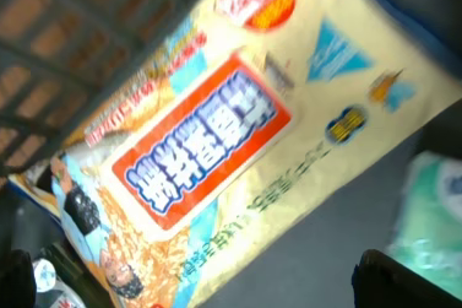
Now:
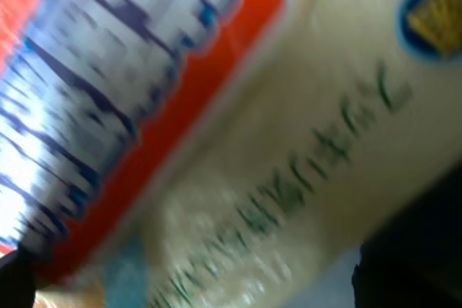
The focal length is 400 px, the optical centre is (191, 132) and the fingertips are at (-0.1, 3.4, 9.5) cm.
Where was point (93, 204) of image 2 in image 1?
[200, 184]
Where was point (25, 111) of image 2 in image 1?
[185, 139]
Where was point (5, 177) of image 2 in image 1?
[163, 166]
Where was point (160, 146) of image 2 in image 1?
[237, 161]
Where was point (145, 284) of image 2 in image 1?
[213, 226]
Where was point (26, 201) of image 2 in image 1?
[167, 179]
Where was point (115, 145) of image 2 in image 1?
[218, 158]
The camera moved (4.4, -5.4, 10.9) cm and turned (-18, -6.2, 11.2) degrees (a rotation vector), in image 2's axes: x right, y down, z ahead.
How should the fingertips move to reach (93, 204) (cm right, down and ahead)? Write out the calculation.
Same point in image 1: (200, 184)
Lens distortion: small
With the camera's turn undone = (200, 184) rotated by (18, 6.2, -11.2) degrees = (242, 51)
Shift in y = 51 - 204 = -153 px
Pixels from centre = 51 - 132 = -81 px
Depth = (focal length * move down - pixels from centre * move ahead) / shift = (400 * (-5.4) - (-81) * 10.9) / (-153) = (-2160 - (-882.9)) / (-153) = -1277.1 / (-153) = 8.3 cm
Right of the camera = (x - centre x) * depth / focal length = (93 - 191) * 8.3 / 400 = -2.0 cm
Down from the camera = (y - centre y) * depth / focal length = (204 - 132) * 8.3 / 400 = 1.5 cm
From the fingertips = (right, down, depth) - fingertips = (-2.0, 1.5, 8.3) - (-0.1, 3.4, 9.5) = (-1.9, -1.9, -1.2) cm
Is that point where the fingertips would close? no
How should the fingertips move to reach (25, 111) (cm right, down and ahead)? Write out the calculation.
Same point in image 1: (185, 139)
Lens distortion: small
With the camera's turn undone = (185, 139) rotated by (18, 6.2, -11.2) degrees = (218, 7)
Shift in x = 218 - 25 = 193 px
Pixels from centre = 218 - 191 = 27 px
Depth = (focal length * move right - pixels from centre * move ahead) / shift = (400 * 4.4 - 27 * 10.9) / 193 = (1760 - 294.3) / 193 = 1465.7 / 193 = 7.6 cm
Right of the camera = (x - centre x) * depth / focal length = (25 - 191) * 7.6 / 400 = -3.2 cm
Down from the camera = (y - centre y) * depth / focal length = (111 - 132) * 7.6 / 400 = -0.4 cm
From the fingertips = (right, down, depth) - fingertips = (-3.2, -0.4, 7.6) - (-0.1, 3.4, 9.5) = (-3.1, -3.8, -1.9) cm
Is that point where the fingertips would close? no
